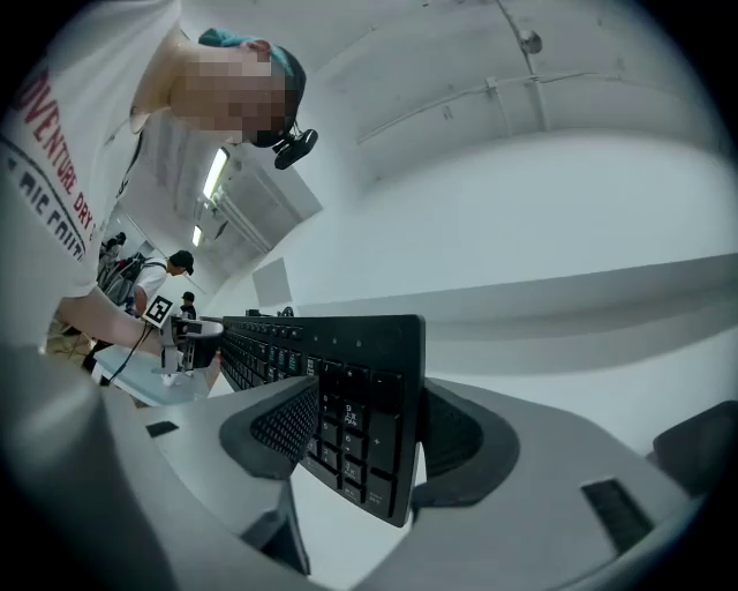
Range to the spot at [369, 329]? Report lengths in millimeters. Use a full sentence.
Answer:
The distance between the lens and the spot at [369, 329] is 100 millimeters.
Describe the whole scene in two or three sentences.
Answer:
A gripper holds a black keyboard by one end in a room with white walls and a pale ceiling. A person in a white T-shirt with printed lettering leans in from the left, wearing something on their head, with their face blurred out. Other people are visible farther back on the left.
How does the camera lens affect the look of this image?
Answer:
The view is a wide, distorted fisheye one with dark, rounded corners.
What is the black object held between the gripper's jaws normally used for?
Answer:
Typing on a computer
